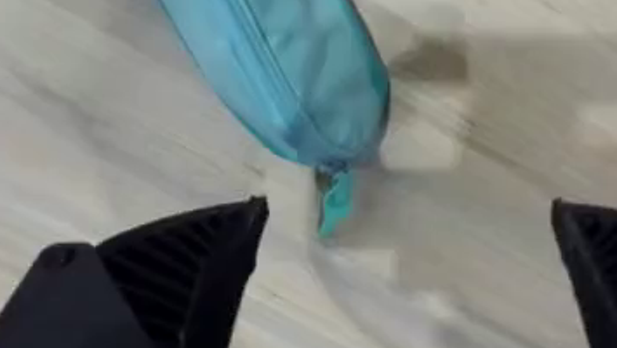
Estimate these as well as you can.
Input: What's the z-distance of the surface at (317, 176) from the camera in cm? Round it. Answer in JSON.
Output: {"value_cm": 38}
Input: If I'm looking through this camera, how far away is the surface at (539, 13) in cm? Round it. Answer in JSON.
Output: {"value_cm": 34}
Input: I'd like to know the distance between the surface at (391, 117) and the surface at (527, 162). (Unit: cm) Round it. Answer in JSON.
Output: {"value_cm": 8}
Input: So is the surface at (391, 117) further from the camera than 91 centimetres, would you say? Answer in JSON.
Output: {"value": false}
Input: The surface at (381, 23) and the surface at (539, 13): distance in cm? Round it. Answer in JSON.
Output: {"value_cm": 9}
